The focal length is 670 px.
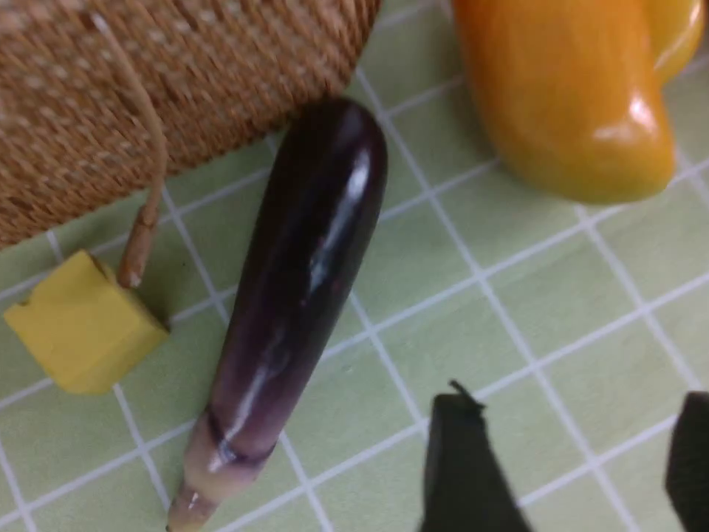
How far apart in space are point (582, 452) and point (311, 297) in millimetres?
115

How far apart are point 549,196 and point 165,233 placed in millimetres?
149

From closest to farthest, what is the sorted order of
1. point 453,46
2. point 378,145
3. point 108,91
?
1. point 108,91
2. point 378,145
3. point 453,46

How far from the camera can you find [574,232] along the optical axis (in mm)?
270

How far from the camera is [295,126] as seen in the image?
237 mm

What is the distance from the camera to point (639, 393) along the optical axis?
25.1 cm

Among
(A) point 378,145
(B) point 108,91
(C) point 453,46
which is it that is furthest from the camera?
(C) point 453,46

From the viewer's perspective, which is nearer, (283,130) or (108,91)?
(108,91)

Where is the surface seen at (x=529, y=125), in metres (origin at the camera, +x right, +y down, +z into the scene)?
(0.059, -0.047, 0.229)

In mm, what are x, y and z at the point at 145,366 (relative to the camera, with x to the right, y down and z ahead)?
(-79, 38, 250)

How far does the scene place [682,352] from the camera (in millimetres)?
256

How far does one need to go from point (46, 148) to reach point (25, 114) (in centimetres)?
2.0

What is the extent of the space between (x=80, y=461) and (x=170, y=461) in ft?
0.11

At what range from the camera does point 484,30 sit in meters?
0.24

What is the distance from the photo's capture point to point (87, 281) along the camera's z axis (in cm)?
22.3

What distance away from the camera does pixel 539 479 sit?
0.791 feet

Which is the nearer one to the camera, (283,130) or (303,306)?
(303,306)

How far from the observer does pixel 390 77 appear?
11.40 inches

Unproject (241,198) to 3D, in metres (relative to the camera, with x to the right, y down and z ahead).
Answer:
(-0.046, -0.028, 0.271)

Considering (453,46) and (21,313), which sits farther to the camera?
(453,46)

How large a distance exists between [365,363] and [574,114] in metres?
0.11

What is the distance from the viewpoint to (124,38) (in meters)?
0.17

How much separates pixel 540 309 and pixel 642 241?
1.96 inches
